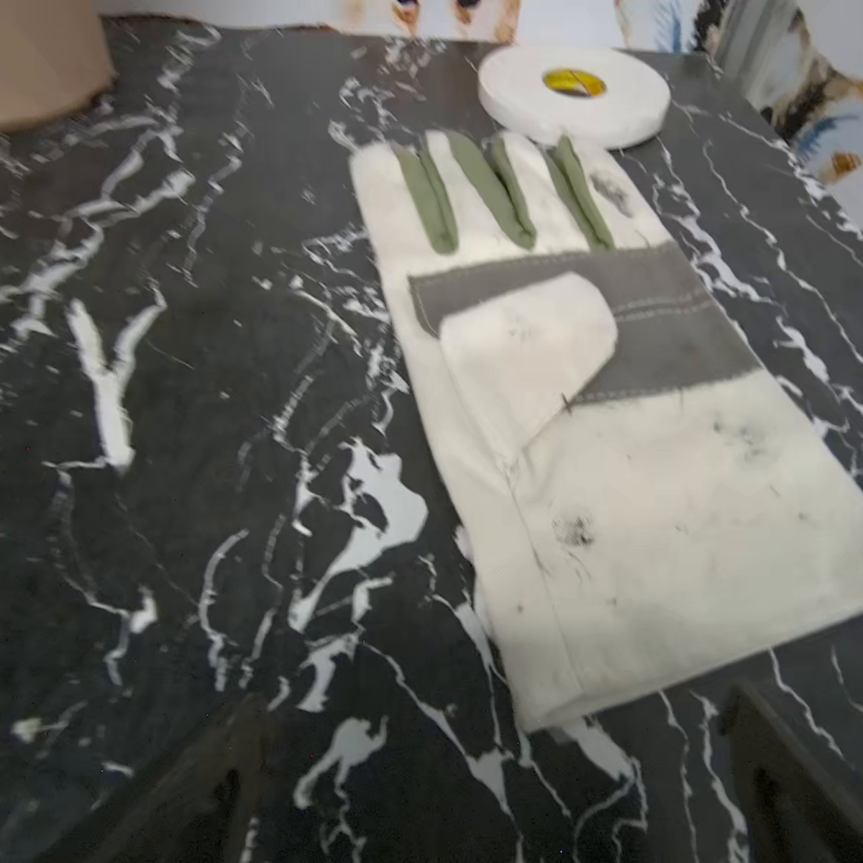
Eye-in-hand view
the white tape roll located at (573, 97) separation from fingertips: 334 millimetres.
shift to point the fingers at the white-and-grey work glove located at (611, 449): Right by 38 millimetres; up by 10 millimetres.
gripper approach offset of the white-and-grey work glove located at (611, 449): 85 millimetres.
